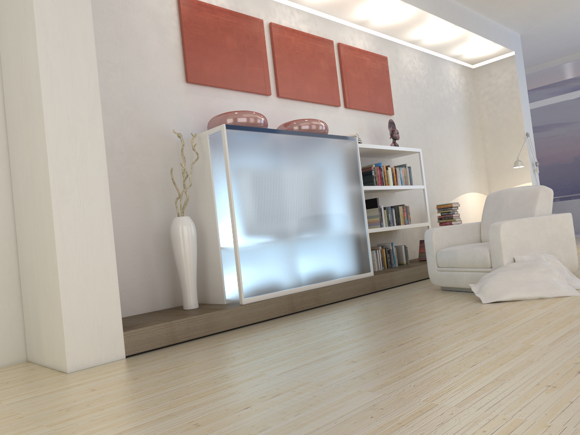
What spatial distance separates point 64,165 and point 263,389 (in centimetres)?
181

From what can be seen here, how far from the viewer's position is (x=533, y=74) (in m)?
10.6

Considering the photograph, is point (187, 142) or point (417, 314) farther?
point (187, 142)

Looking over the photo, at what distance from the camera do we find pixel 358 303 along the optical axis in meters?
4.35

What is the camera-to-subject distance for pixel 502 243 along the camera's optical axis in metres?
3.88

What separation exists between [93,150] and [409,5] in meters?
4.48

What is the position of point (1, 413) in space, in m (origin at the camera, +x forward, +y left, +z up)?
(2.22, 1.27, -0.86)

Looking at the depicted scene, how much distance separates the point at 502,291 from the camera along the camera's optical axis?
363 centimetres

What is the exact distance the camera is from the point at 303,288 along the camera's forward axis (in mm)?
4288

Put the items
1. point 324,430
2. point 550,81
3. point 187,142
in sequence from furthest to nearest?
point 550,81 > point 187,142 > point 324,430

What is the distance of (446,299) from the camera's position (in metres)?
4.00

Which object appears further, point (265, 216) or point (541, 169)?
point (541, 169)

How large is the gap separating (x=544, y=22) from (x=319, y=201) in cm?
590

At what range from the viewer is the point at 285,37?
541cm

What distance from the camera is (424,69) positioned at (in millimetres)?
7485

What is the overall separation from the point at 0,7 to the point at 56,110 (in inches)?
42.2

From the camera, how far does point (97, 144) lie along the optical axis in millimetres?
3129

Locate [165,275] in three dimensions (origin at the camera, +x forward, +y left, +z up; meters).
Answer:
(4.14, 1.03, -0.48)

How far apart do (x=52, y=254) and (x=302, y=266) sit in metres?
2.03

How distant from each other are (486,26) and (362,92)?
270cm

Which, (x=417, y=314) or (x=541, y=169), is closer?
(x=417, y=314)

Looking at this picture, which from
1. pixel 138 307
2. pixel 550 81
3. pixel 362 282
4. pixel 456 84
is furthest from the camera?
pixel 550 81

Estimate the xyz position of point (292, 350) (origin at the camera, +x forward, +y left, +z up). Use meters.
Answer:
(2.82, -0.01, -0.75)
